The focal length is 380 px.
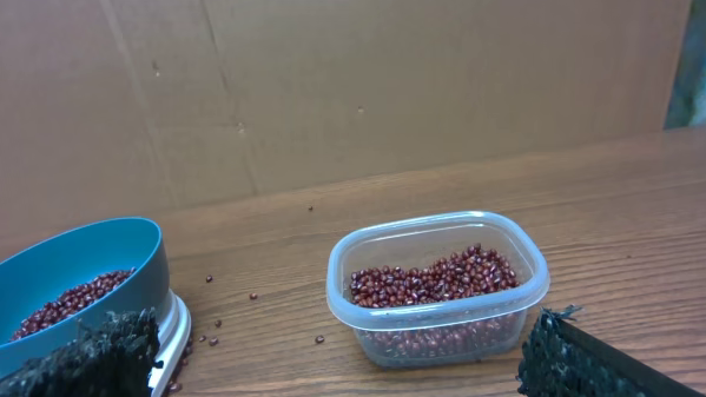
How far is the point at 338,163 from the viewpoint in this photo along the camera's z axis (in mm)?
626

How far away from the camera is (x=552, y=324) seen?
8.8 cm

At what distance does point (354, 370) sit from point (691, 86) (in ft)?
2.170

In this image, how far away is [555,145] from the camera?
62.0cm

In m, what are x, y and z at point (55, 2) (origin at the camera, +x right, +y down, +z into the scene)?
(-0.414, -0.273, 0.515)

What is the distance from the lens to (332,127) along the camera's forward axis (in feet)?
1.969

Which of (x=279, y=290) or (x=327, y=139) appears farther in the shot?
(x=327, y=139)

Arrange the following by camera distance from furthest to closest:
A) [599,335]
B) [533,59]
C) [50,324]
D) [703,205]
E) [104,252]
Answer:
[533,59]
[703,205]
[104,252]
[50,324]
[599,335]

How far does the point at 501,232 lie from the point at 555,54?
1.242 feet

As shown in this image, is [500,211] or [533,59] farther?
[533,59]

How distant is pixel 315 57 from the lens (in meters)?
0.554

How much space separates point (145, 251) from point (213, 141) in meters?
0.272

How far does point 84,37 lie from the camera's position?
0.535 meters

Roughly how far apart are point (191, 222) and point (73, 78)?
0.277m

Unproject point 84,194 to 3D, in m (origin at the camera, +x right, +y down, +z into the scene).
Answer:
(-0.461, -0.006, 0.642)

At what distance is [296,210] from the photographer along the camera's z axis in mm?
570

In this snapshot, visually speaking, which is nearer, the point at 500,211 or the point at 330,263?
the point at 330,263

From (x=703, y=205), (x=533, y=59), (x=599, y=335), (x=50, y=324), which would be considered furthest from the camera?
(x=533, y=59)

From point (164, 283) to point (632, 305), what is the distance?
1.296 ft

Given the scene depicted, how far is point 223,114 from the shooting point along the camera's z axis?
23.17 inches

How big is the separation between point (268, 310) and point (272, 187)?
11.61 inches

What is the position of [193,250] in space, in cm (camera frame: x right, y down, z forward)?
(-21.7, 7.0, 51.6)

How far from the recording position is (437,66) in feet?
1.848
